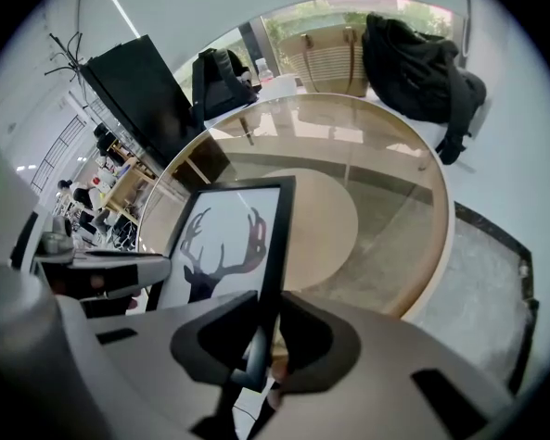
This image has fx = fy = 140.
Prompt: Can you tell me which is farther away, the spot at pixel (225, 264) or the spot at pixel (182, 175)?
Response: the spot at pixel (182, 175)

Prompt: How far away from the viewer does the spot at pixel (300, 119) sit? I need it in inches.
Response: 14.5 in

Prompt: What's the camera depth reading for the spot at pixel (170, 273)? I need it in inches.
Response: 5.3 in

